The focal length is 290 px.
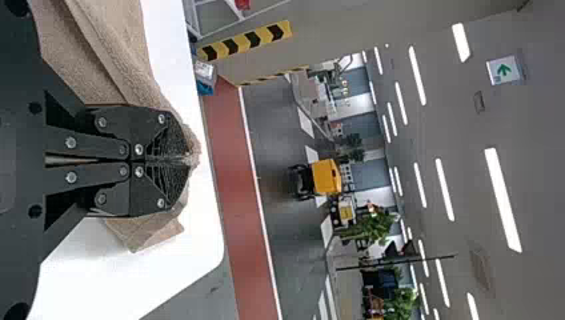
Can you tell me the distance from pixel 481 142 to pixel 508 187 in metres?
0.696

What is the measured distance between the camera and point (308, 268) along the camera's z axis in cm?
456.2

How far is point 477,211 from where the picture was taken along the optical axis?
4328 mm

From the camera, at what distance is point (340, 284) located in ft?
22.533

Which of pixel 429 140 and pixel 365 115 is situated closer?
pixel 429 140

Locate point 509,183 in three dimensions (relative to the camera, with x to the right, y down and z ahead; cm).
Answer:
(251.2, 27.7, 323.0)

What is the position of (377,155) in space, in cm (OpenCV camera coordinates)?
(327.8, -12.4, 1043.0)

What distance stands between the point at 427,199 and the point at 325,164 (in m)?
4.295

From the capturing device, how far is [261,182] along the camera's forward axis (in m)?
3.322

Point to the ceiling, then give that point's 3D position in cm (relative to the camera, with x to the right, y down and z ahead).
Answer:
[460, 126], at (262.5, -49.6, 434.8)

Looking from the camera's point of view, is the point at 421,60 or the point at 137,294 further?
the point at 421,60

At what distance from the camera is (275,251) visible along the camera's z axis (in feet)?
10.651

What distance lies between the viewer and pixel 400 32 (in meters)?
2.521

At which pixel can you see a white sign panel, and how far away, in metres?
(492, 76), 2.610 metres

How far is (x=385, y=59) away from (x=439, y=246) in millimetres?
5274

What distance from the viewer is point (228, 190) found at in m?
2.447

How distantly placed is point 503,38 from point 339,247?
625.9cm

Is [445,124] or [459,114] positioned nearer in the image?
[459,114]

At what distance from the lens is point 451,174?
5239 mm
